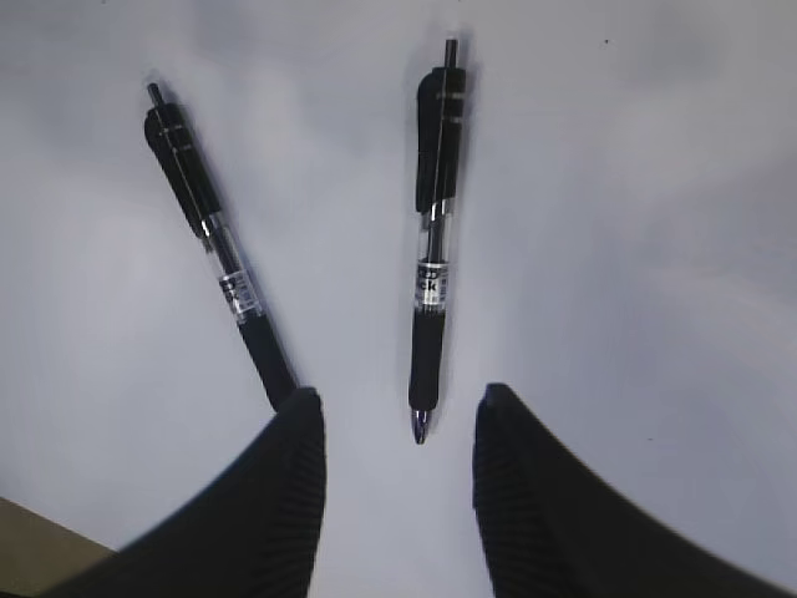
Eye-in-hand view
[request] Looking at the image, does the pen seen at column 441, row 90 sit to the right of the end effector? Answer yes or no.
[reply] yes
[request] Distance from the jaw tips to the pen seen at column 441, row 90 along the approach axis?
[reply] 11.1 centimeters forward.
[request] Vertical misalignment, gripper frame, to the pen seen at column 441, row 90: how much and which way?
[reply] The pen seen at column 441, row 90 is 4.5 centimeters up.
